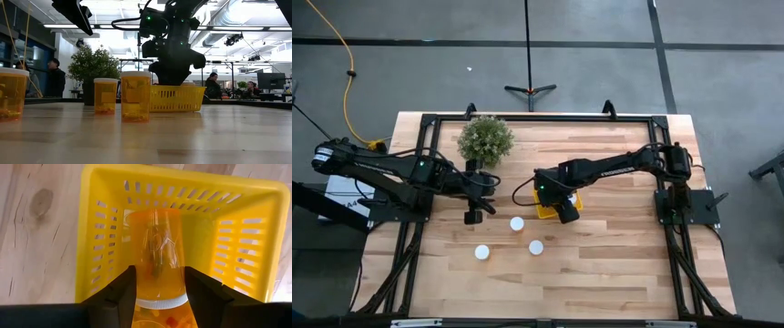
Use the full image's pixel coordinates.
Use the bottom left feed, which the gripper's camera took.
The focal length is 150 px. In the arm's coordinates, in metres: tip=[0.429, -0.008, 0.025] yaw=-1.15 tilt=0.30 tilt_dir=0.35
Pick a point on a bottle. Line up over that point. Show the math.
Bottle: at (159, 262)
Going straight down, the gripper lands at: (163, 271)
Offset right in the image ≈ -0.003 m
Offset up in the image ≈ 0.008 m
Image right, in the arm's axes = (cos(yaw), sin(yaw)) = (cos(-1.15), sin(-1.15)) = (0.408, -0.913)
Image up, in the arm's axes = (-sin(yaw), cos(yaw)) = (0.913, 0.408)
Move = offset right × image right + offset up × image up = -0.003 × (0.408, -0.913) + 0.008 × (0.913, 0.408) = (0.006, 0.006) m
Target = tip + move = (0.429, -0.008) + (0.006, 0.006) = (0.435, -0.002) m
Distance to move = √(0.006² + 0.006²) = 0.008 m
Lined up before moving (within 0.02 m)? 0.008 < 0.02, so yes
